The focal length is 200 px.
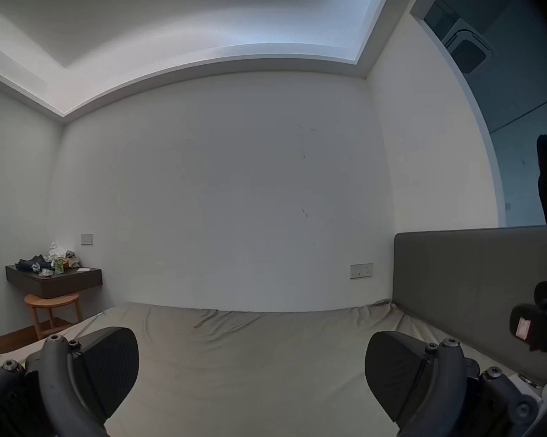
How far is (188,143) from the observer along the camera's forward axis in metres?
1.337

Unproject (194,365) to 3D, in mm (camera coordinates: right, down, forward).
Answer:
(-297, 571, 600)

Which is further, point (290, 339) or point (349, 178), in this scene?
point (349, 178)

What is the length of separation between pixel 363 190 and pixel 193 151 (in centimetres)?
123.5

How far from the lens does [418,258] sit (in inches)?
38.46

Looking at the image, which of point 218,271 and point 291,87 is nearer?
point 218,271

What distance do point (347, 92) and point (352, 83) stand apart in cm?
14.4

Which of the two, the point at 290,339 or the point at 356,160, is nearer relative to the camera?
the point at 290,339

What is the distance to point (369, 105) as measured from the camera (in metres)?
1.414

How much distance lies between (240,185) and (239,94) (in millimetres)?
769

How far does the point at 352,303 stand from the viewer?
125.8 centimetres

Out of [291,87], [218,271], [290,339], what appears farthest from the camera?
[291,87]

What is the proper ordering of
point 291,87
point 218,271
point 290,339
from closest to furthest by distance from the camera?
point 290,339
point 218,271
point 291,87

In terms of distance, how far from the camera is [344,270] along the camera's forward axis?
4.194 ft

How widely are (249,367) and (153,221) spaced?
3.792 ft

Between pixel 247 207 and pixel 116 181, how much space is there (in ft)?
3.700

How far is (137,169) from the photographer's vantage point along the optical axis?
130.7 cm

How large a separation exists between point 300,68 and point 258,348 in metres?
1.982

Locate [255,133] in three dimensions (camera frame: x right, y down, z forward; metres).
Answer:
(-0.122, -0.609, 1.357)

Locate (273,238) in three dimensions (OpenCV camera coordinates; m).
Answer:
(-0.001, 0.130, 1.287)

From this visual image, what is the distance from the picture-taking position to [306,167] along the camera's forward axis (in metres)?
1.340

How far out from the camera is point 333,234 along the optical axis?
1300mm

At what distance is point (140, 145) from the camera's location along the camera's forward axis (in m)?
1.327
